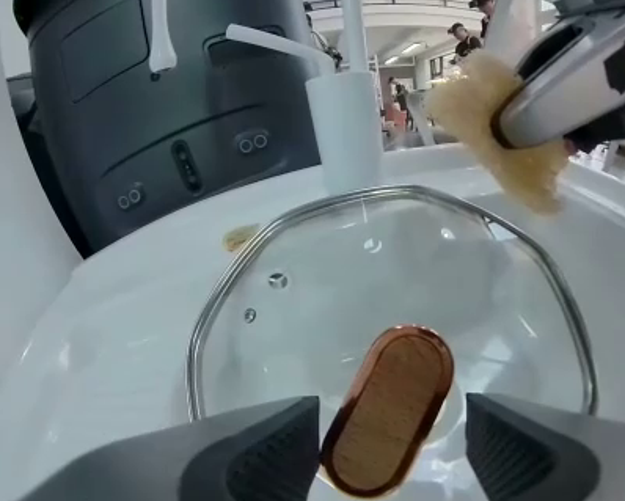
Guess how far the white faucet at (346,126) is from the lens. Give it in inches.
Approx. 6.8 inches.

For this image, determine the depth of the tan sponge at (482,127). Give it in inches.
Approx. 3.5 inches.

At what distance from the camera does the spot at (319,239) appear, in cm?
Approx. 21.2 centimetres.

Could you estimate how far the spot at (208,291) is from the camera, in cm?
Approx. 22.7 centimetres.

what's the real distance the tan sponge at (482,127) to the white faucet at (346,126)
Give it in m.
Approx. 0.107 metres.

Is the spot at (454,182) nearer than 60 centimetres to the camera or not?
Yep.

